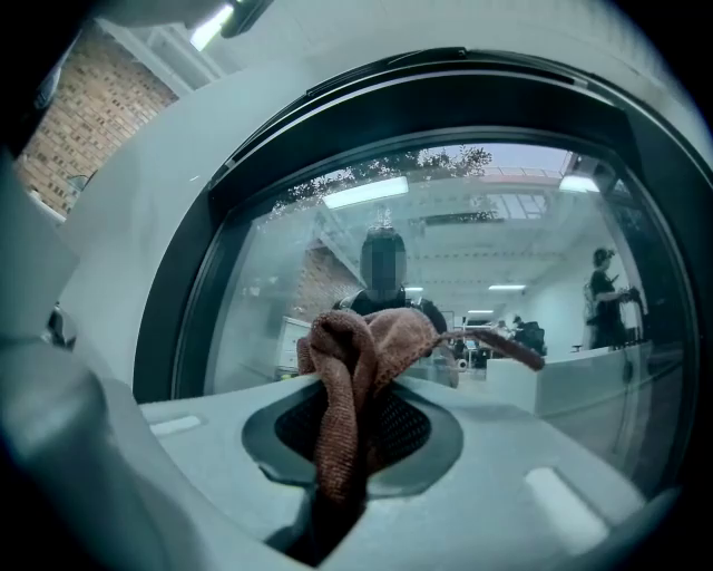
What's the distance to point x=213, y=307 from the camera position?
About 372 millimeters.
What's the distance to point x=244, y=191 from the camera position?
About 353 millimeters.
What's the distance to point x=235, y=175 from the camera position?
About 309 millimeters.
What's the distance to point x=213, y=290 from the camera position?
About 373 millimeters.
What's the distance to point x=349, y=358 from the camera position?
About 84 millimeters.
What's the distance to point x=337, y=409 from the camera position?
About 69 millimeters.
